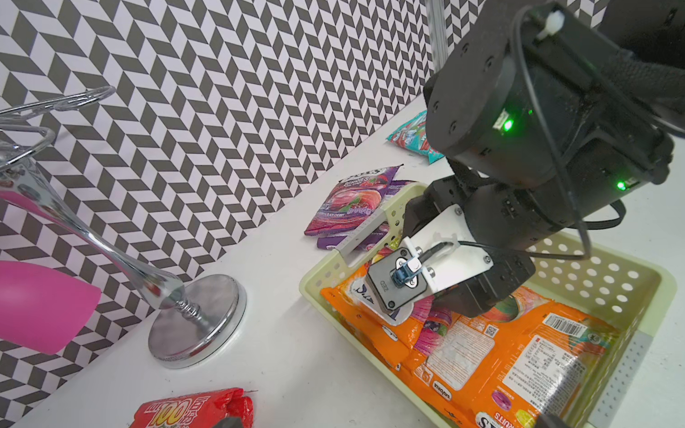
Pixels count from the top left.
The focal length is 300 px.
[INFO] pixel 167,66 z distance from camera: 0.523m.
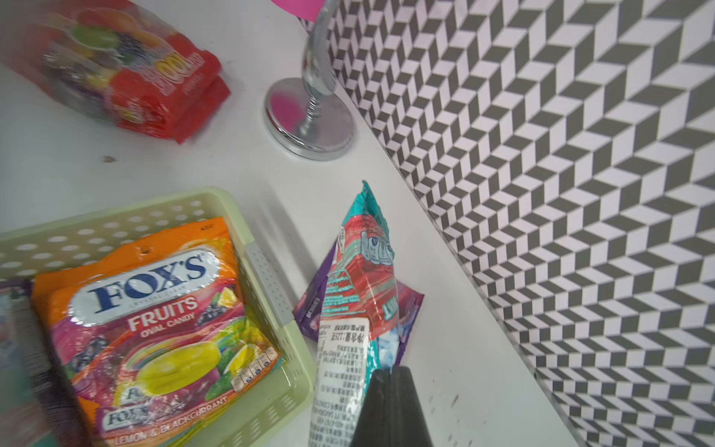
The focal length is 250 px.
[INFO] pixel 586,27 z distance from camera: 0.255m.
